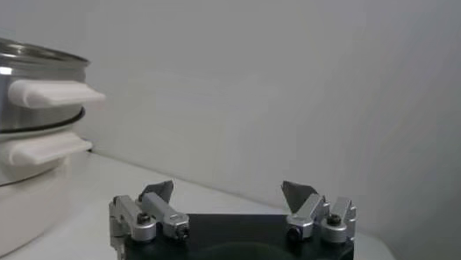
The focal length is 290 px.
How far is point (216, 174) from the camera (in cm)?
60.6
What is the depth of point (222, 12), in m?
0.554
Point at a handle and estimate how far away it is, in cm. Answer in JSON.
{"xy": [33, 94], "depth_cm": 26.0}
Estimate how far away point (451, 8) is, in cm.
46.9
